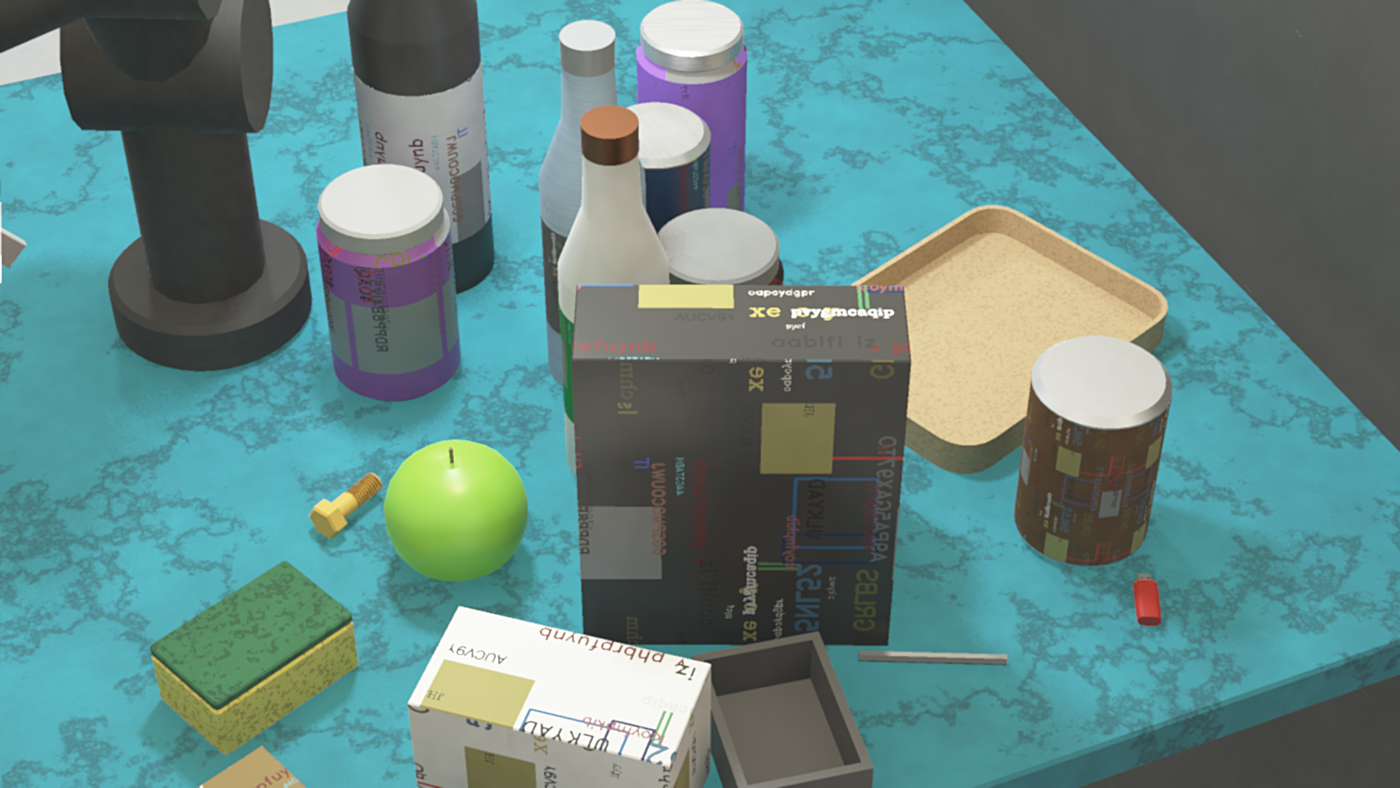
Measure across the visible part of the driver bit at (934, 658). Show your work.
Actual span: about 7.7 cm
Endpoints: (859, 656), (1007, 660)
Apparent span = sqrt((1007 - 859)^2 + (660 - 656)^2) = 148 px
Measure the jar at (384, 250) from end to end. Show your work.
Actual span: about 13.8 cm
Endpoints: (376, 165), (400, 400)
Apparent span = sqrt((400 - 376)^2 + (400 - 165)^2) = 236 px
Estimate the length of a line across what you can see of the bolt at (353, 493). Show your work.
Actual span: about 4.5 cm
Endpoints: (317, 530), (373, 474)
Apparent span = sqrt((373 - 317)^2 + (530 - 474)^2) = 79 px
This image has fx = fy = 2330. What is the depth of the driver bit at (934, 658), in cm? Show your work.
Depth = focal length * actual span / apparent span = 2330 * 7.7 / 148 = 121.2 cm
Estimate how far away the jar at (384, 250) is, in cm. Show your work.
Depth = focal length * actual span / apparent span = 2330 * 13.8 / 236 = 136.2 cm
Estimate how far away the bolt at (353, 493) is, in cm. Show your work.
Depth = focal length * actual span / apparent span = 2330 * 4.5 / 79 = 132.7 cm
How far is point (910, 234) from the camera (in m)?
1.50
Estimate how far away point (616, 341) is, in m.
1.11
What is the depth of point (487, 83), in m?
1.64
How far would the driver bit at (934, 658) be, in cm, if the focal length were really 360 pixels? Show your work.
Depth = focal length * actual span / apparent span = 360 * 7.7 / 148 = 18.7 cm
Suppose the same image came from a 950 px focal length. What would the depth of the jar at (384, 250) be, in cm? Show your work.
Depth = focal length * actual span / apparent span = 950 * 13.8 / 236 = 55.6 cm
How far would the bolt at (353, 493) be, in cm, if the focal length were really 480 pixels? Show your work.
Depth = focal length * actual span / apparent span = 480 * 4.5 / 79 = 27.3 cm
